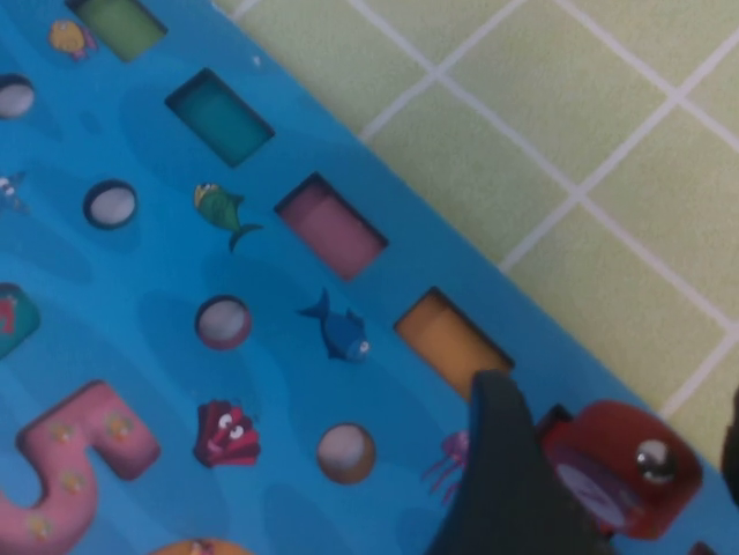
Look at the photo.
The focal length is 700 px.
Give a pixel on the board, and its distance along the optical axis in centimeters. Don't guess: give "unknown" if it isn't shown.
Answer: (151, 301), 15 cm
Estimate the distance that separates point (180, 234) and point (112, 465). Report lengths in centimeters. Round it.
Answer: Best guess: 5 cm.
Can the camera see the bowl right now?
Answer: No.
